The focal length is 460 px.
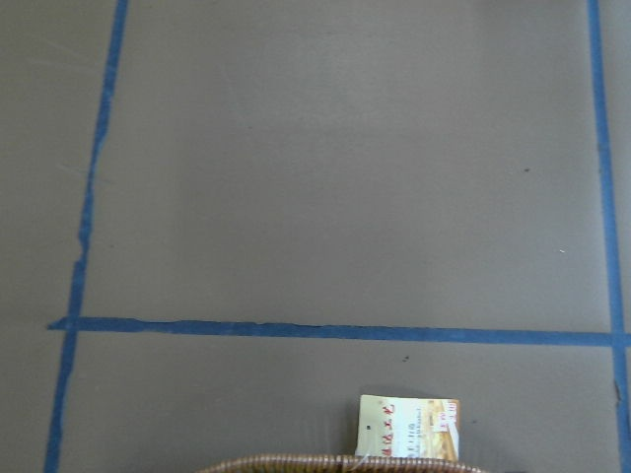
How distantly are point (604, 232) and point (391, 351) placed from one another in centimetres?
19.2

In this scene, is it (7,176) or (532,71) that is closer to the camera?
(7,176)

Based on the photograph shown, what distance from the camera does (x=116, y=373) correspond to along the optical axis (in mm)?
324

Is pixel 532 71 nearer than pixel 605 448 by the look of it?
No

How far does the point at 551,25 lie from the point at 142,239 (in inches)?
14.97

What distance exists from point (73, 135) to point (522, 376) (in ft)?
1.267

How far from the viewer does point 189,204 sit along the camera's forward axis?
1.144ft

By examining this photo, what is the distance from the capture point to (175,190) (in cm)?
35.0

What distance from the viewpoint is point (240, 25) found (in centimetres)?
37.8

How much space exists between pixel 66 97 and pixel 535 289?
1.296 ft

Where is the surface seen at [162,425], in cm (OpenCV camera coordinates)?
(-10.8, 13.3, 31.9)

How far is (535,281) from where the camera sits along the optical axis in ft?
1.133

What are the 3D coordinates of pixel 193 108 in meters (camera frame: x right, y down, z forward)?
(-0.098, -0.101, 0.363)

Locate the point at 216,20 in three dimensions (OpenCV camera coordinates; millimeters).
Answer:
(-83, -179, 378)

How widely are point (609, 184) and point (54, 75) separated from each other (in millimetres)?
452

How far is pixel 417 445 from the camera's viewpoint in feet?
1.022

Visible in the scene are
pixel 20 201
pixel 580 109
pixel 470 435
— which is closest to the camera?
pixel 470 435

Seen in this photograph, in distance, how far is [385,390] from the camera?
32.7 centimetres

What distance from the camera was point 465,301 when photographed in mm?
341

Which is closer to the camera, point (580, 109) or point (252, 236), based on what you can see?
point (252, 236)

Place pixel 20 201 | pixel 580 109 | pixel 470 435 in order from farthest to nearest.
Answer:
pixel 580 109, pixel 20 201, pixel 470 435

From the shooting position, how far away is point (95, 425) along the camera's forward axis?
0.318 m

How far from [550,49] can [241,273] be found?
1.037 ft
